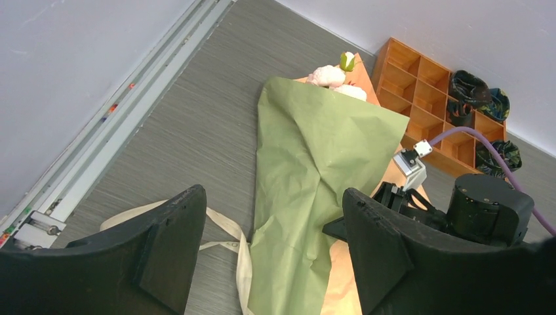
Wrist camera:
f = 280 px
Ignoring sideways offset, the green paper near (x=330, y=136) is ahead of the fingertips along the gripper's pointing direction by 0.206 meters.
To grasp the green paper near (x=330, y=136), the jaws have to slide right.
